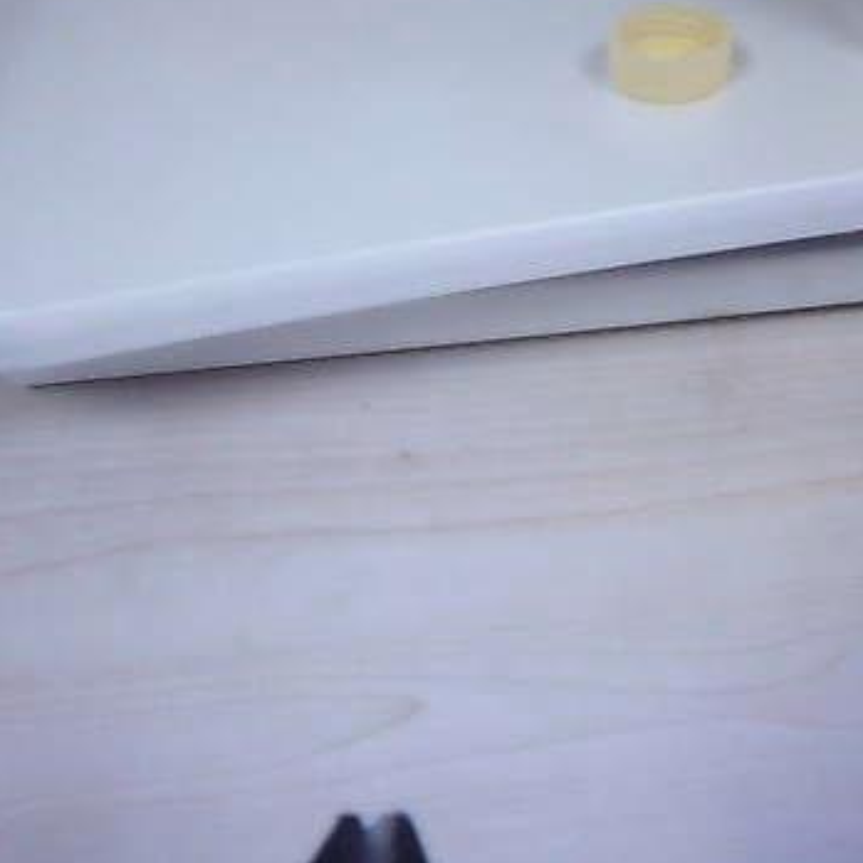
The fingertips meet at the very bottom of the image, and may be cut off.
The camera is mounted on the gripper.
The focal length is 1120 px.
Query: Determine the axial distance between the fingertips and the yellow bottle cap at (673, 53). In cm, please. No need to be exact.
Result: Approximately 24 cm
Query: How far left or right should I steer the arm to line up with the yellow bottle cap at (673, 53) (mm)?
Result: Right 56 mm
